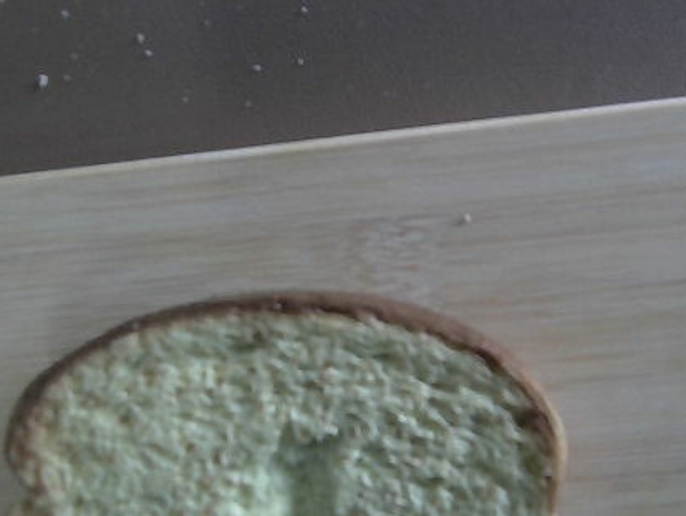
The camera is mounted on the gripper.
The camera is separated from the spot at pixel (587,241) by 157 millimetres.
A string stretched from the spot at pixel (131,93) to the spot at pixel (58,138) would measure 20 millimetres.
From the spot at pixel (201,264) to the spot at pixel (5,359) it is 48 millimetres.
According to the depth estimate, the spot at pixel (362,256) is 162 millimetres from the camera.
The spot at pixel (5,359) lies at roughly 173 millimetres from the camera.
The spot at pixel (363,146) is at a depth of 160 millimetres.
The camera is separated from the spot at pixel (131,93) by 177 millimetres.
